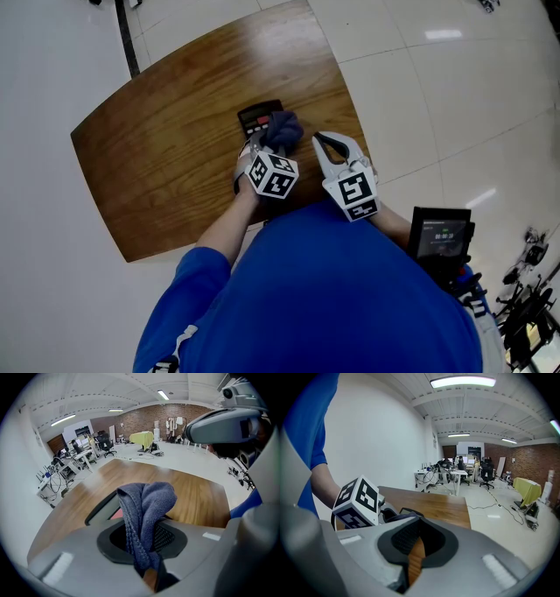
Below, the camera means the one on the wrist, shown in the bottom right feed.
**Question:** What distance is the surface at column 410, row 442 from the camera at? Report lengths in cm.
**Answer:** around 143.1 cm

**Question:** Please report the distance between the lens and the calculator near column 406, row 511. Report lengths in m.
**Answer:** around 0.286 m

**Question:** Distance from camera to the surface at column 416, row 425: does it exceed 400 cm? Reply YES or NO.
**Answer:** NO

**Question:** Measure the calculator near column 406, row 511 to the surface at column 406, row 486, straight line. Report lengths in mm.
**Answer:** around 1207 mm

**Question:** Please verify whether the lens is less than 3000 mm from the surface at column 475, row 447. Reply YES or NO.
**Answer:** NO

